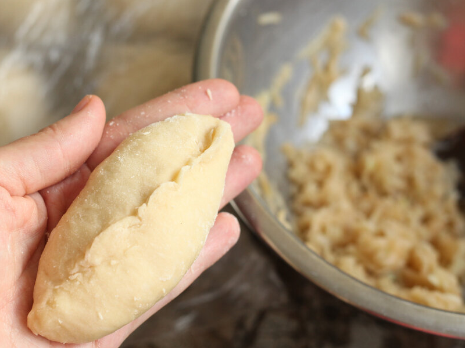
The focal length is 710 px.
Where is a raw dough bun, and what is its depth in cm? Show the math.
Location: (132, 228)
Opposite edges: (47, 337), (216, 120)
Apparent span = sqrt((216 - 47)^2 + (337 - 120)^2) = 275 px
Physical span: about 11.1 cm
Depth = focal length * physical span / apparent span = 710 * 11.1 / 275 = 28.7 cm
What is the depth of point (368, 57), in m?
0.446
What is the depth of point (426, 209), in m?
0.403
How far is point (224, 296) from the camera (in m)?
0.408
